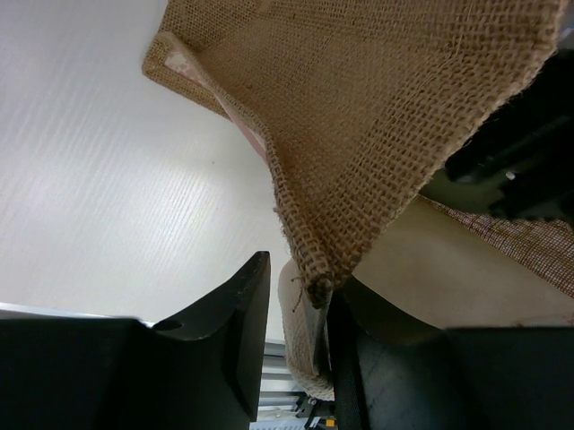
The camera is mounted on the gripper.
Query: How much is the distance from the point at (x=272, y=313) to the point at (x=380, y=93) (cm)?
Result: 35.1
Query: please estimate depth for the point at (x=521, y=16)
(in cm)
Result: 7.5
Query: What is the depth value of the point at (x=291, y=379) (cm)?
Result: 48.4
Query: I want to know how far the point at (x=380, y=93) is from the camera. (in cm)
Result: 10.3
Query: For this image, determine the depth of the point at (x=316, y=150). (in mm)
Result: 113
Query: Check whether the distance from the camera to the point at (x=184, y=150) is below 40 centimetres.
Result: Yes
